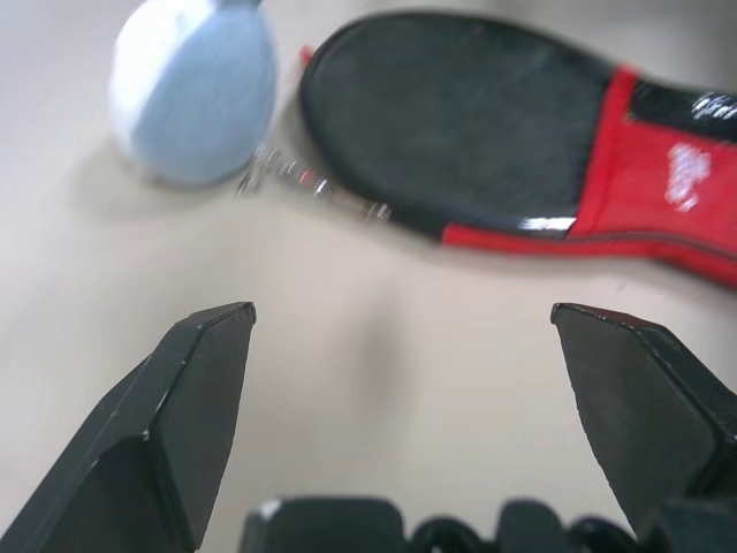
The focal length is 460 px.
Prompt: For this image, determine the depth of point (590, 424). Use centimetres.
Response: Its depth is about 8.8 centimetres.

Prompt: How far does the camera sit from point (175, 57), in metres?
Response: 0.165 metres or so.

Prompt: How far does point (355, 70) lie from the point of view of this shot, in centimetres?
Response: About 23.6 centimetres from the camera.

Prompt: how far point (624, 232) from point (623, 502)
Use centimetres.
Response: About 13.6 centimetres apart.

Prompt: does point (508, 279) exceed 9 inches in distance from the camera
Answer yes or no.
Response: No.

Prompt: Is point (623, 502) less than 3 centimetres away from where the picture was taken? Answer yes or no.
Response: No.

